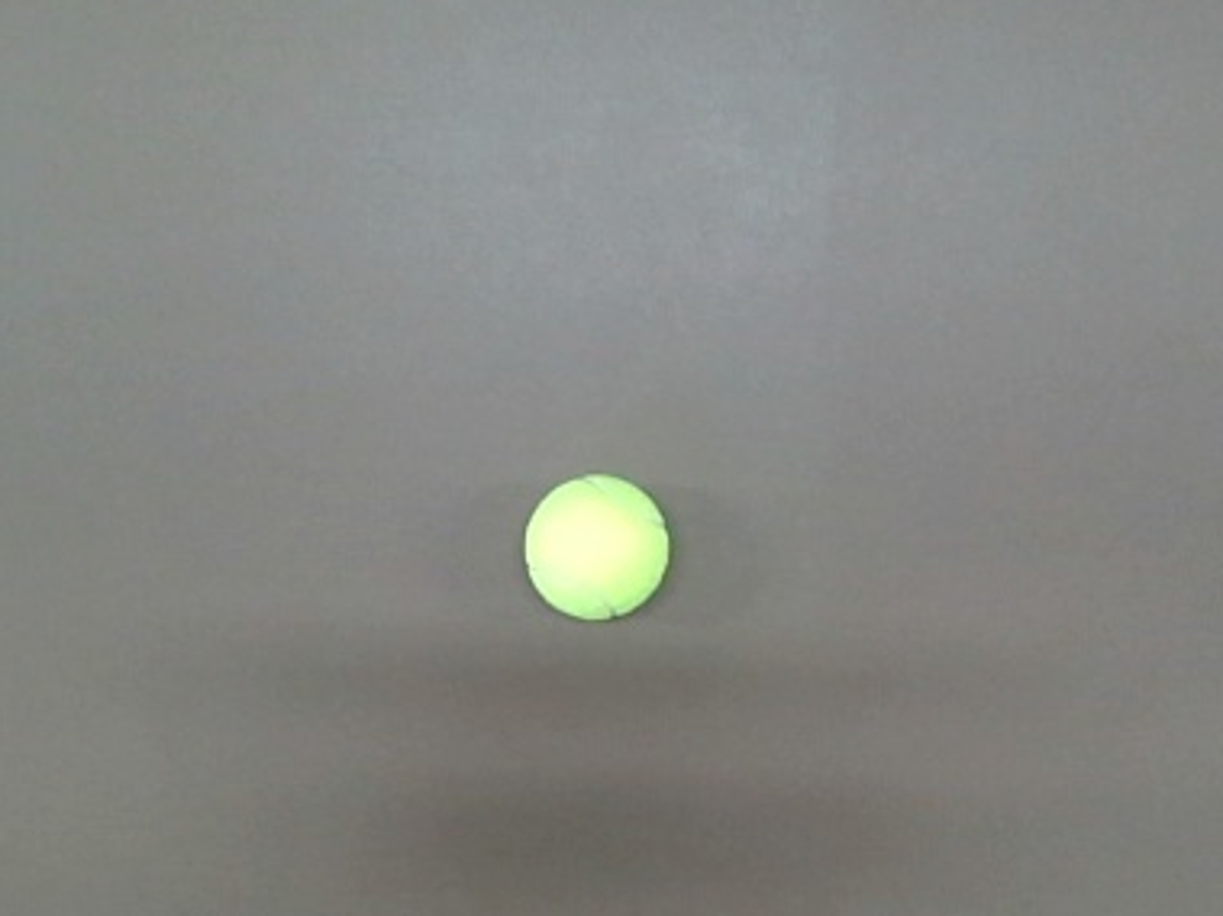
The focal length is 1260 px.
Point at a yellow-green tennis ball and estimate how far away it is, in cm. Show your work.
Position in the image: (595, 533)
Opposite edges: (598, 475), (598, 620)
Size in the image = 620 − 475 = 145 px
Actual size ≈ 6.7 cm
Distance from the camera = focal length × actual size / size in the image = 1260 × 6.7 / 145 = 58.2 cm
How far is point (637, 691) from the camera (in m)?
0.618
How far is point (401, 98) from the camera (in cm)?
57.7
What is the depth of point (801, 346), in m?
0.593
